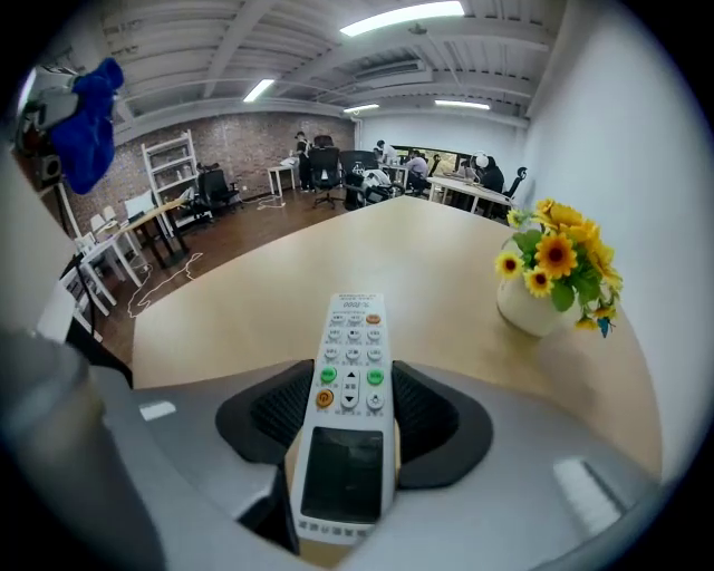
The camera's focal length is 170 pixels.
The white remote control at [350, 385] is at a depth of 0.091 m.
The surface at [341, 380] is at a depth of 0.094 m.
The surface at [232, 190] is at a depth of 2.862 m.
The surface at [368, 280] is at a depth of 0.254 m.
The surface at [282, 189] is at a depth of 4.212 m.
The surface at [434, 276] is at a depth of 0.267 m.
